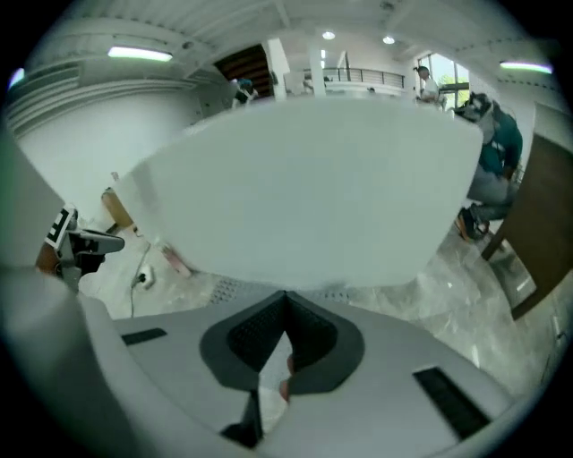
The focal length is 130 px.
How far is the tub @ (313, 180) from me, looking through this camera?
The distance from the camera to the tub @ (313, 180) comes out to 0.293 m.

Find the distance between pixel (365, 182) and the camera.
Measured from the camera, pixel (365, 182) is 0.273 m away.

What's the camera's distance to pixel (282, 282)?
The camera sees pixel (282, 282) at a depth of 0.545 m.

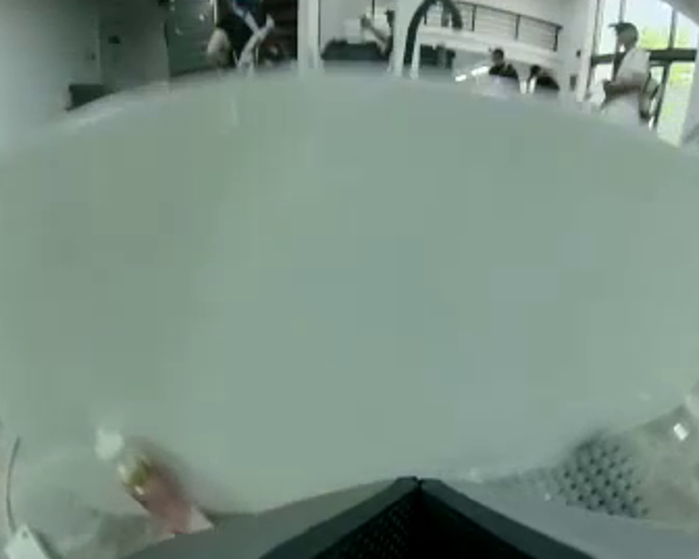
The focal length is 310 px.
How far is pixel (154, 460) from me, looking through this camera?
The distance from the camera to pixel (154, 460) comes out to 0.397 m.

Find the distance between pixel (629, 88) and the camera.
Measured from the camera, pixel (629, 88) is 1.805 m away.

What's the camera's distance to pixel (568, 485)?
The camera sees pixel (568, 485) at a depth of 0.422 m.

